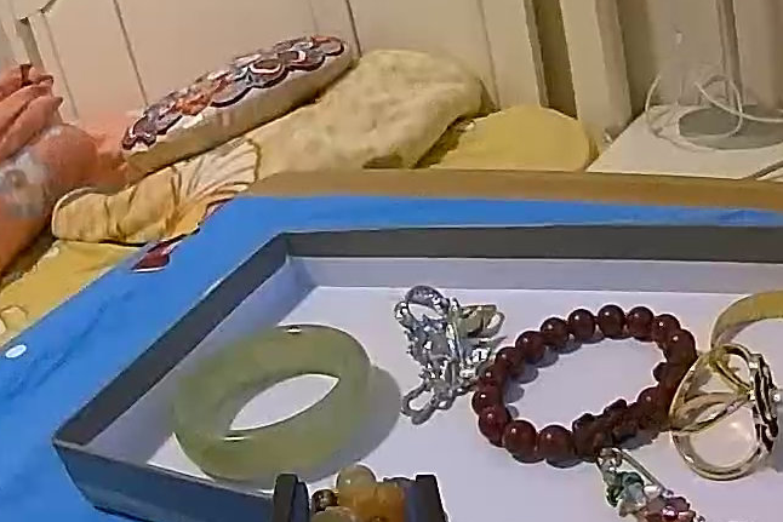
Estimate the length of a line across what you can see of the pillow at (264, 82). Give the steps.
Physical size: about 37.2 cm
Opposite edges: (123, 151), (344, 44)
Size in the image = sqrt((344 - 123)^2 + (151 - 44)^2) = 246 px
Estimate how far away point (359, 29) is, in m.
1.197
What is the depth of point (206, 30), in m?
1.395
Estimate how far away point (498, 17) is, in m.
1.037
